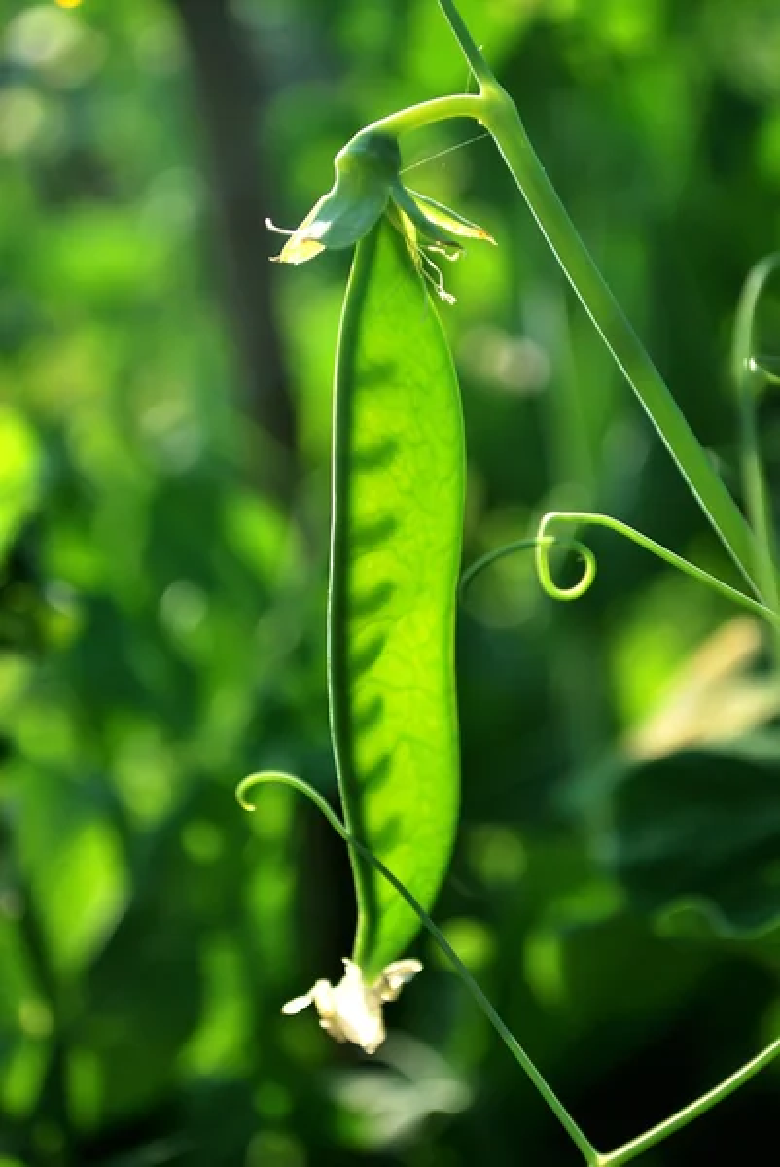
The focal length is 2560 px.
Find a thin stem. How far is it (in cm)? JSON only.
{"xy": [619, 333], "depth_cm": 24.7}
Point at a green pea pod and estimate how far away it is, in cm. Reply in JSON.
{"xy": [393, 588], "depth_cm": 25.3}
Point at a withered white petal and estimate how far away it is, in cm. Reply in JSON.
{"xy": [356, 1002], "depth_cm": 25.7}
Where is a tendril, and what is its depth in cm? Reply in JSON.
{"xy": [415, 907], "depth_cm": 25.4}
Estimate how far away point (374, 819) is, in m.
0.257
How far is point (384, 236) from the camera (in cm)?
24.6
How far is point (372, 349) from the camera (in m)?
0.245
